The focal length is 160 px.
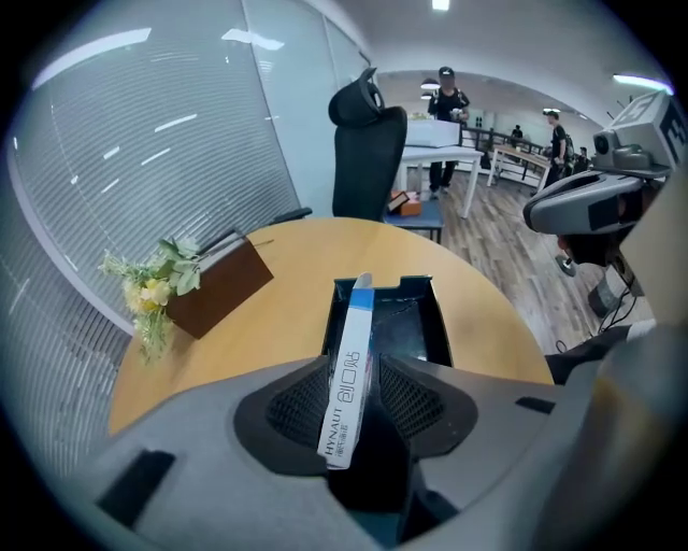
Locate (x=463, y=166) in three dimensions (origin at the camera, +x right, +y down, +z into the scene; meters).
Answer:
(2.482, -2.358, 2.672)

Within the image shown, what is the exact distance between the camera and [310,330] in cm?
22.7

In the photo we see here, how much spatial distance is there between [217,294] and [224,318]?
2.17 inches

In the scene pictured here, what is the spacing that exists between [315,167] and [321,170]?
46 millimetres

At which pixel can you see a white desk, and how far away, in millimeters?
[456, 154], 995 millimeters

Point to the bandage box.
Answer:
[352,370]

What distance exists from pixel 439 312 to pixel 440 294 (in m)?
0.076

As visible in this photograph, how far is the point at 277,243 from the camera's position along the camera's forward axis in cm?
41.2

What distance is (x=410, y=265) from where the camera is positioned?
282 millimetres

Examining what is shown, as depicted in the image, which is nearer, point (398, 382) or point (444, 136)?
point (398, 382)

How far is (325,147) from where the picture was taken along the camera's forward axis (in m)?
0.816

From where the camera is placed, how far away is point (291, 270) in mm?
325

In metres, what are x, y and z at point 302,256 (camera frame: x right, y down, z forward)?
(-0.102, -0.042, 0.351)

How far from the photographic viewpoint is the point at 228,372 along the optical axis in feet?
0.629

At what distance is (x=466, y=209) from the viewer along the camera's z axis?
1507 mm

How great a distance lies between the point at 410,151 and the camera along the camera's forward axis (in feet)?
3.564

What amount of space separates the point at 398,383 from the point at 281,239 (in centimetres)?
43.7

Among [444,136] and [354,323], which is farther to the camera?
[444,136]

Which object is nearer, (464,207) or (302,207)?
(302,207)
